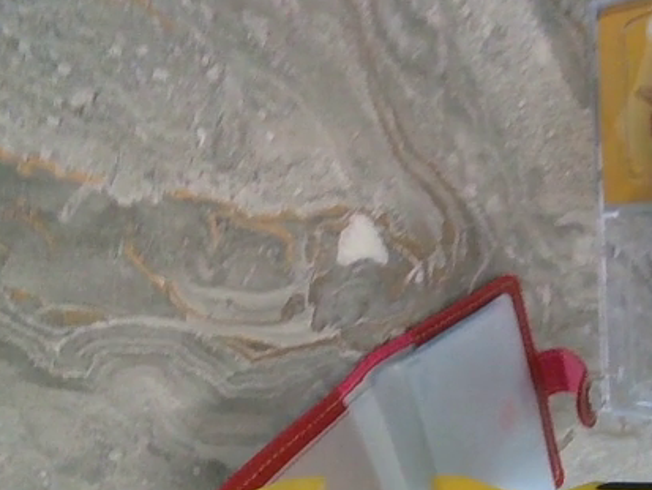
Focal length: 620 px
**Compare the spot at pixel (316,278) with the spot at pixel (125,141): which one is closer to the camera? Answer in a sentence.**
Out of the spot at pixel (316,278) and the spot at pixel (125,141), closest to the camera is the spot at pixel (125,141).

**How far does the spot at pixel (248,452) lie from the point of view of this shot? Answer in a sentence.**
From the viewpoint of this photo, the spot at pixel (248,452) is 7 in away.

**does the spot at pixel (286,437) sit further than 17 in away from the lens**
No.

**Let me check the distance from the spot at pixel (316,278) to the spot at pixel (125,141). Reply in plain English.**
Straight-line distance, the spot at pixel (316,278) to the spot at pixel (125,141): 3 in.

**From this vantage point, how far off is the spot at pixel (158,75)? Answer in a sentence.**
In camera coordinates, the spot at pixel (158,75) has a depth of 7 in.

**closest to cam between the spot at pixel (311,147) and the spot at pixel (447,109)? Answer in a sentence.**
Of the spot at pixel (311,147) and the spot at pixel (447,109), the shallower in depth is the spot at pixel (311,147).

